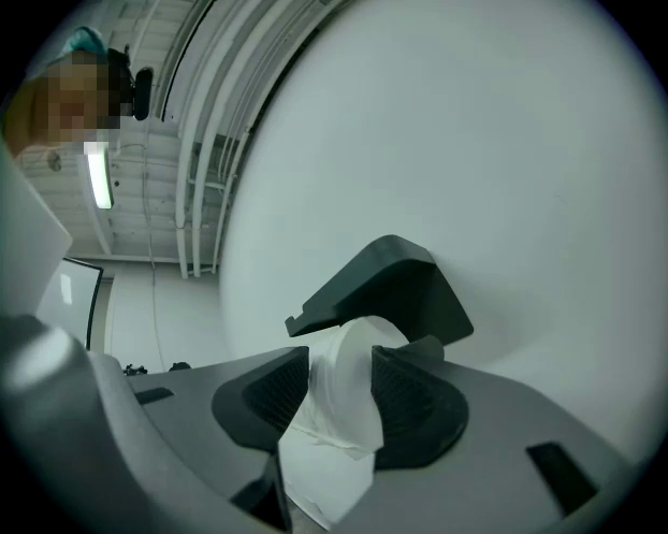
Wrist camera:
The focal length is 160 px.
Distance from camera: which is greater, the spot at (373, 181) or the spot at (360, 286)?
the spot at (373, 181)
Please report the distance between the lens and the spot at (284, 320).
approx. 41.0 cm
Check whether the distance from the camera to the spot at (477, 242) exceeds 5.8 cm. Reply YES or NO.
YES
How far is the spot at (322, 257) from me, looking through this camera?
approx. 29.4 cm
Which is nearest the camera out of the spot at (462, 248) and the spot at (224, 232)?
the spot at (462, 248)
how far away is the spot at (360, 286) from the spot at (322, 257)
approx. 18.9 cm
